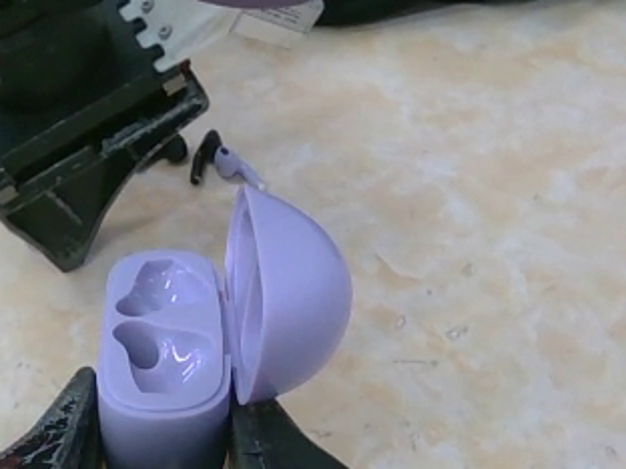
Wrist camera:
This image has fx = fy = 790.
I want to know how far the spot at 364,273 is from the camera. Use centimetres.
38.9 centimetres

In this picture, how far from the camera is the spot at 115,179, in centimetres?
34.5 centimetres

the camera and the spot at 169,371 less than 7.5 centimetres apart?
no

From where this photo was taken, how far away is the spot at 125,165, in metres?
0.339 metres

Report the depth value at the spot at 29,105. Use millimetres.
293 millimetres

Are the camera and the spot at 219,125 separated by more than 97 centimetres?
no

